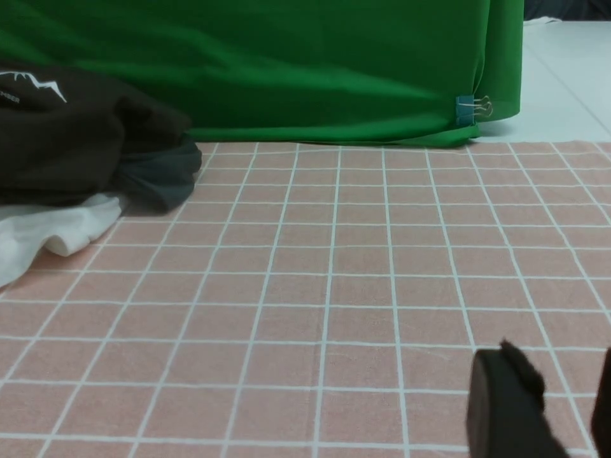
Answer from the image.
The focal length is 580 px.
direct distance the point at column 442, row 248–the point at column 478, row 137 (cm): 25.5
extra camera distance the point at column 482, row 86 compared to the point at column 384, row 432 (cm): 33.4
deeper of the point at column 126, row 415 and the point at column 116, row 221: point at column 116, row 221
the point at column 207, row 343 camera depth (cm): 38.1
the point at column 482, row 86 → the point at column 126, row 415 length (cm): 50.7
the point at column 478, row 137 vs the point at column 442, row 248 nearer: point at column 442, row 248
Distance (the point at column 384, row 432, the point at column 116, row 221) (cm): 32.6
